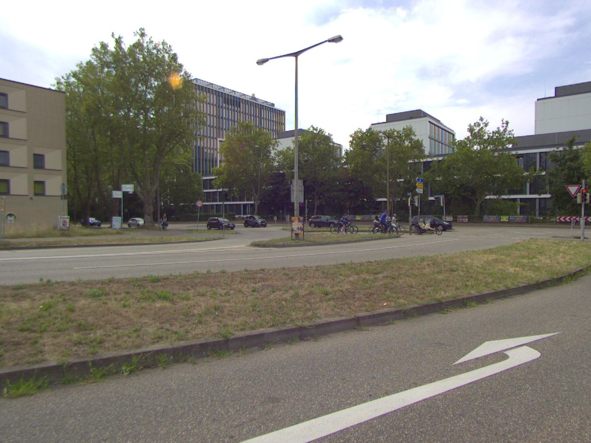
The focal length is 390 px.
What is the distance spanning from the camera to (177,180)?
78.0 metres

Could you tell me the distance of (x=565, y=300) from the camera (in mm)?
7535

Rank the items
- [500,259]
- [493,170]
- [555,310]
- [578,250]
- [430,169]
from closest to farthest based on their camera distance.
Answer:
[555,310] < [500,259] < [578,250] < [493,170] < [430,169]

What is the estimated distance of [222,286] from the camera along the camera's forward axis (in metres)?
6.71

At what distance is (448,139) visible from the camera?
163ft

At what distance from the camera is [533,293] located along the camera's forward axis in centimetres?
823

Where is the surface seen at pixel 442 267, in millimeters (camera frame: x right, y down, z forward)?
(3767, 1124, 9890)

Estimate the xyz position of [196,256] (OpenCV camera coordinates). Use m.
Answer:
(-3.30, 1.12, 12.93)

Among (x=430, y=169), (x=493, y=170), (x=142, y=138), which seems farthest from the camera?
(x=430, y=169)

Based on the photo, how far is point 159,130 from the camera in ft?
154

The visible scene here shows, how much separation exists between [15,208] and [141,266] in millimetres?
38811

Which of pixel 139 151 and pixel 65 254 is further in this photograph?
pixel 139 151

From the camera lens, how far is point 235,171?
219 ft

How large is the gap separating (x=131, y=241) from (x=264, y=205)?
154 feet

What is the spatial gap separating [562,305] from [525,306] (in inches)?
29.4

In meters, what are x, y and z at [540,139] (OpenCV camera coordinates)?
(41.35, -13.25, 64.56)

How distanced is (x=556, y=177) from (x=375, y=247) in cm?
3863

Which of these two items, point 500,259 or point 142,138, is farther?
point 142,138

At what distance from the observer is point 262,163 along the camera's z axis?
238ft

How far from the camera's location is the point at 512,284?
28.0 ft

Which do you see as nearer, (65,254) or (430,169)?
(65,254)

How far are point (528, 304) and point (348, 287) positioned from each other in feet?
11.2

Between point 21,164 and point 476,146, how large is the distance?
51251 millimetres
